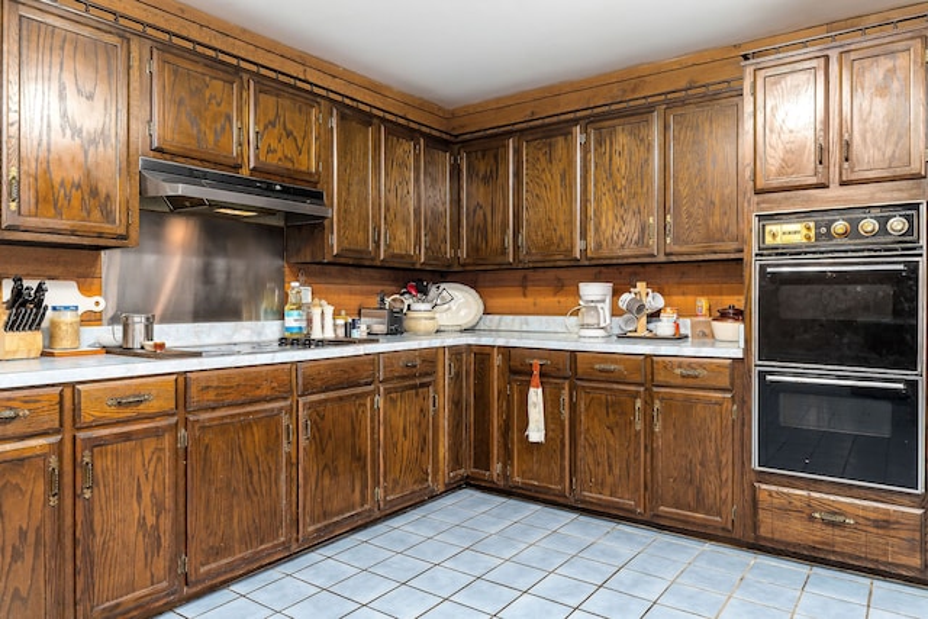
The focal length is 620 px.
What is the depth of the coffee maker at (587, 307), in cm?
373.0
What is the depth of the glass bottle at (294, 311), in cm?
351.0
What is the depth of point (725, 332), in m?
3.336
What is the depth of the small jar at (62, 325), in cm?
256.7
